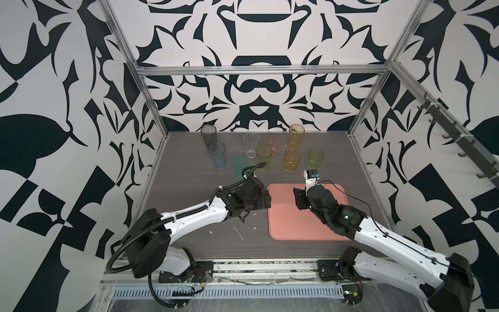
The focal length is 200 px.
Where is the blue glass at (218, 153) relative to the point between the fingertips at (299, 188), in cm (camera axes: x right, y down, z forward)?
-35.3, -14.4, 15.0
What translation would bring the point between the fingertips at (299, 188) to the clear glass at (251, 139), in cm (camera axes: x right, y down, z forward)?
-19.4, -21.4, 22.7
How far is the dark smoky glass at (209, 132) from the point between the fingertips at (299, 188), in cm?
59.5
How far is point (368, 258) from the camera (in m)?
0.620
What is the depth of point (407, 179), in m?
0.845
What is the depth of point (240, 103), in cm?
112.6
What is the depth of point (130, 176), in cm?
94.7
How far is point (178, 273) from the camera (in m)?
0.618
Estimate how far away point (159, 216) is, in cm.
45.8
